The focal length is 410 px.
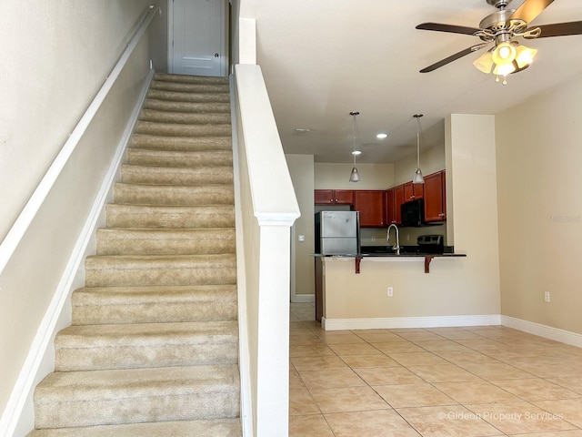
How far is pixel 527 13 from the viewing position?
7.46 ft

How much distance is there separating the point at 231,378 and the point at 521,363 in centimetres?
266

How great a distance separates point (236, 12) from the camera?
3342 mm

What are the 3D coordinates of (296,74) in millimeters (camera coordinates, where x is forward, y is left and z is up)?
(3898, -48, 1380)

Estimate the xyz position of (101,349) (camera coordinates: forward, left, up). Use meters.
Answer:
(2.06, 0.96, -0.66)

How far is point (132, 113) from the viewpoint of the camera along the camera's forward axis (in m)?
3.75

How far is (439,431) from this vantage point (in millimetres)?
2156

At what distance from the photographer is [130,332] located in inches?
84.3

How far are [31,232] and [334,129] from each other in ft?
14.6

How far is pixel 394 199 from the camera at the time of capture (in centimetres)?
754

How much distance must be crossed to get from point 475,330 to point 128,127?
14.0ft

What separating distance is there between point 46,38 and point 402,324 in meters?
4.48

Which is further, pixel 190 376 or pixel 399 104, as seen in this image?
pixel 399 104

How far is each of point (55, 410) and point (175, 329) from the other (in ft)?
2.06

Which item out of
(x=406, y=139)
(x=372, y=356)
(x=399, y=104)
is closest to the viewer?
(x=372, y=356)

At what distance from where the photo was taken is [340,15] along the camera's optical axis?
287 cm

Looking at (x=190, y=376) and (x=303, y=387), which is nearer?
(x=190, y=376)

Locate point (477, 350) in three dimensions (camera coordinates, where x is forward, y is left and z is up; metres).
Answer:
(3.82, -1.75, -1.23)

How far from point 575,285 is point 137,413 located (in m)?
3.97

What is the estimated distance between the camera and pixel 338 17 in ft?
9.53

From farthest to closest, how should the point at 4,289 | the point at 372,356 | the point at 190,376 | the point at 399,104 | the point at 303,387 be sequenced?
the point at 399,104 > the point at 372,356 > the point at 303,387 > the point at 190,376 > the point at 4,289

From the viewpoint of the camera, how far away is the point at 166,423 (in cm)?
184

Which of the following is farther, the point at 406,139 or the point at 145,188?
the point at 406,139
